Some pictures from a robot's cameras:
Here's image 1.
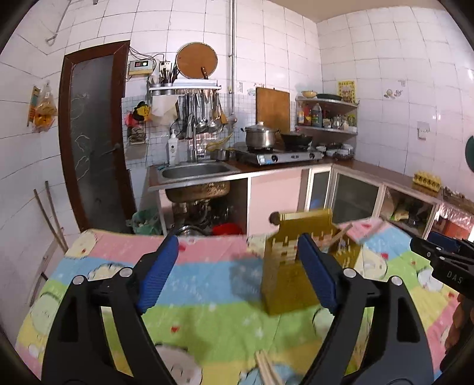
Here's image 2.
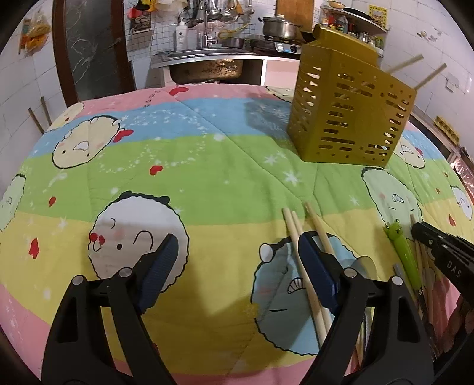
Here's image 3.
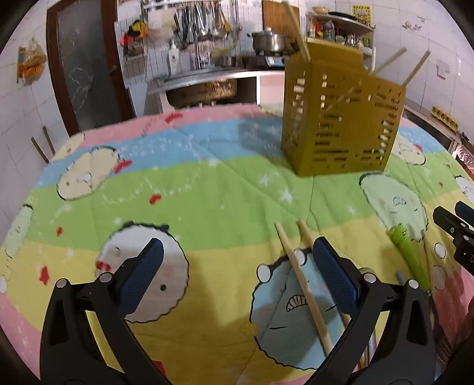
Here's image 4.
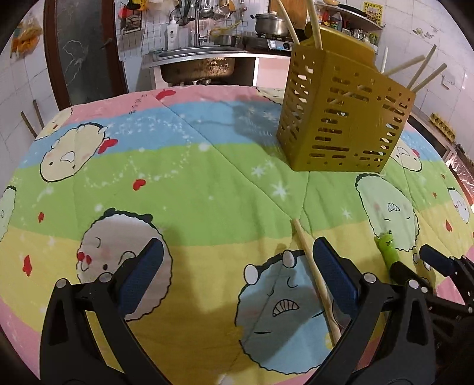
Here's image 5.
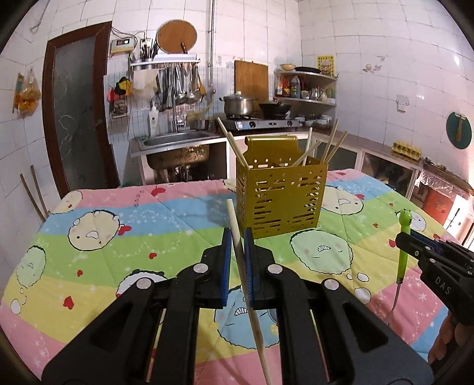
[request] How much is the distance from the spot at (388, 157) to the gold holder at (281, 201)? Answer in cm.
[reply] 132.6
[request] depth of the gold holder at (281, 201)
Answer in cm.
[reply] 30.0
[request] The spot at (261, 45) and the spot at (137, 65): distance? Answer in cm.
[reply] 135.1
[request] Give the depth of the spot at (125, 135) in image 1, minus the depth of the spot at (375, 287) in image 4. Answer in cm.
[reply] 118.3
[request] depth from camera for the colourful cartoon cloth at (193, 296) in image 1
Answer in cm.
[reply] 29.9
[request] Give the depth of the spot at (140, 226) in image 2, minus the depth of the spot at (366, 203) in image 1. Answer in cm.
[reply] -114.2
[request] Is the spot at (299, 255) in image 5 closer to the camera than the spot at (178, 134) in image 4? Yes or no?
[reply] No.
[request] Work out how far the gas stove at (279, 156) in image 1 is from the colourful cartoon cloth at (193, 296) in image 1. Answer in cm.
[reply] 119.8
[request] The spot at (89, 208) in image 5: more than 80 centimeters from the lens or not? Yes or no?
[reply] No.
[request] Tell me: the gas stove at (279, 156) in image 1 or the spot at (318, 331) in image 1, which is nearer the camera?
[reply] spot at (318, 331) in image 1
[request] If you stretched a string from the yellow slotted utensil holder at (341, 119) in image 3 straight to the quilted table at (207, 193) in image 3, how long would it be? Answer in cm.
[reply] 16.2
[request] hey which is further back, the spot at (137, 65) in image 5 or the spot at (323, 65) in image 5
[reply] spot at (323, 65) in image 5
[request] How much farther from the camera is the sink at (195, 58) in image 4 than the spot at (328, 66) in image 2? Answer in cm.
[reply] 65.5
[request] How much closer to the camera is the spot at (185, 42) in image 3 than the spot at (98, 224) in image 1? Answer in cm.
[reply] 33.2
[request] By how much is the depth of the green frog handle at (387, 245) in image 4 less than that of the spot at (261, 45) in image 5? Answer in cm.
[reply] 145.0
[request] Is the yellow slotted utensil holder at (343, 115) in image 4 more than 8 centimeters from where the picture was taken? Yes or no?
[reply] Yes.
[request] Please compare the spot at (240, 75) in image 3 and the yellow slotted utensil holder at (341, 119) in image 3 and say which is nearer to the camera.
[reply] yellow slotted utensil holder at (341, 119) in image 3
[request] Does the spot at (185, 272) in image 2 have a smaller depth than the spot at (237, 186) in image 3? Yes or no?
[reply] Yes.
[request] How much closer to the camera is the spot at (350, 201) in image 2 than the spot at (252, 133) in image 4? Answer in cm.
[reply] 6.5
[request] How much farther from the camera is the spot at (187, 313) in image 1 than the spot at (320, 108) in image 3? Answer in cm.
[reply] 10.8
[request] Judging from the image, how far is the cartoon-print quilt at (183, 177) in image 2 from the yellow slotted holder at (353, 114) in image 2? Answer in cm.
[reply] 19.0
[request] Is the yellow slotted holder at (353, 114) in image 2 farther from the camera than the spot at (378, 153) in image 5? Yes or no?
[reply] No.
